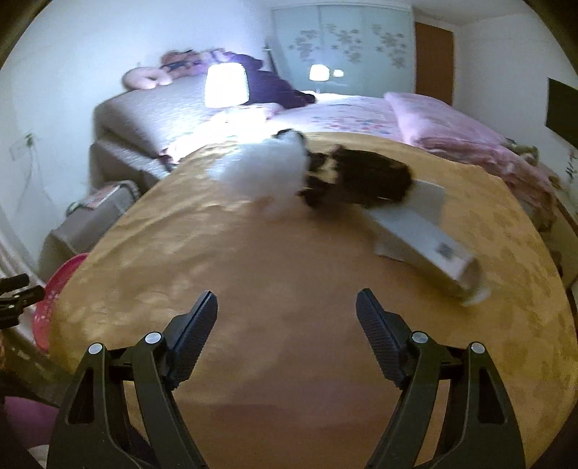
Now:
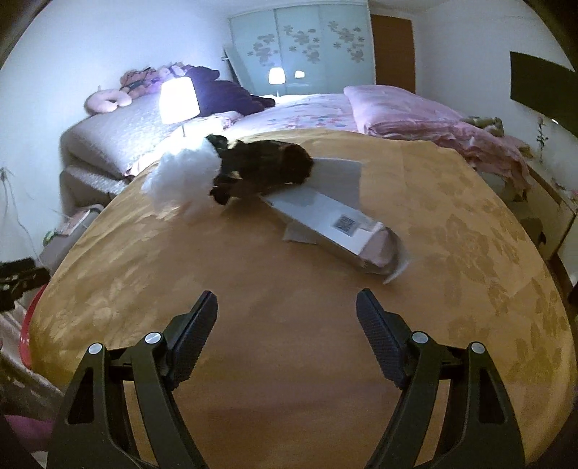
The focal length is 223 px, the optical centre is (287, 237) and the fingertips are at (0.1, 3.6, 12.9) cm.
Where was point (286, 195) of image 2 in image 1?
[384, 210]
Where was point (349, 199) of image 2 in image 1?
[437, 223]
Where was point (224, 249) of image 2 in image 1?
[318, 258]
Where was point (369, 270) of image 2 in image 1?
[454, 293]
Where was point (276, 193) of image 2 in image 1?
[376, 207]
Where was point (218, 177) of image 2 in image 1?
[311, 179]
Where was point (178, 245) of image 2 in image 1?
[260, 246]
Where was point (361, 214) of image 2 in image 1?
[455, 242]
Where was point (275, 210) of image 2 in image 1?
[376, 224]
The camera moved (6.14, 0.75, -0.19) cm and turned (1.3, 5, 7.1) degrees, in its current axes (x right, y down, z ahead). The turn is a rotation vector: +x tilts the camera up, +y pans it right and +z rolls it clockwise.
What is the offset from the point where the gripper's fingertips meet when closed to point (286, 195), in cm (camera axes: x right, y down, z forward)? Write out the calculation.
Same point in image 1: (384, 210)
Lens distortion: too large to triangulate
Depth by eye ≈ 16.4 cm
Right of the camera = (x − centre x) × depth ÷ focal length = (286 − 287) × 16.4 ÷ 223 = -0.1 cm
Down from the camera = (y − centre y) × depth ÷ focal length = (195 − 237) × 16.4 ÷ 223 = -3.1 cm
Offset = (right, down, depth) − fingertips = (-0.1, -3.1, 16.4) − (0.1, 3.6, 12.9) = (-0.2, -6.7, 3.5) cm
Between the fingers? no
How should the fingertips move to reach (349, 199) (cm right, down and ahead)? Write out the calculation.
Same point in image 1: (437, 223)
Lens distortion: too large to triangulate
Depth by eye ≈ 18.5 cm
Right of the camera ≈ 5.4 cm
Down from the camera ≈ -3.3 cm
Offset = (right, down, depth) − fingertips = (5.4, -3.3, 18.5) − (0.1, 3.6, 12.9) = (5.3, -6.9, 5.6) cm
Between the fingers? no
